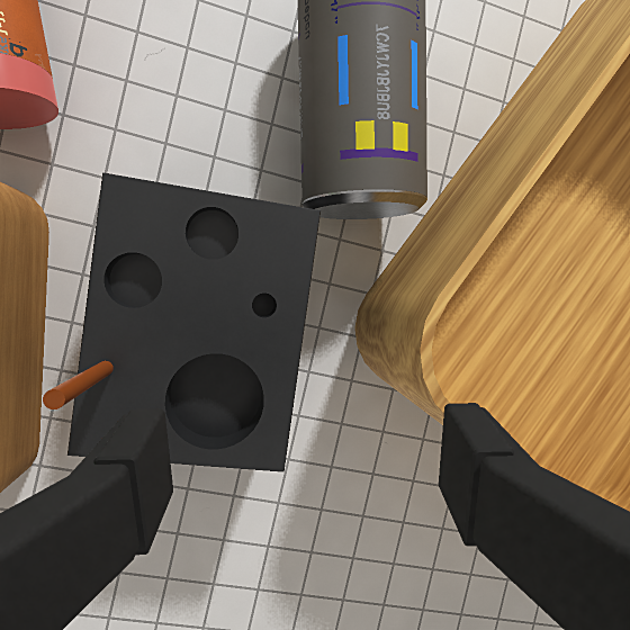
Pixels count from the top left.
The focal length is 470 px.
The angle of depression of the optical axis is 80°.
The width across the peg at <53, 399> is 0.006 m.
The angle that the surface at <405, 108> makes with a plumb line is 67°.
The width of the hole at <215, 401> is 0.042 m.
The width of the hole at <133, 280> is 0.023 m.
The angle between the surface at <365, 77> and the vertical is 77°.
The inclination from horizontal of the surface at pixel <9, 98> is 90°.
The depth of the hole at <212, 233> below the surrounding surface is 0.009 m.
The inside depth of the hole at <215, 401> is 0.017 m.
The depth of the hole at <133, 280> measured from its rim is 0.009 m.
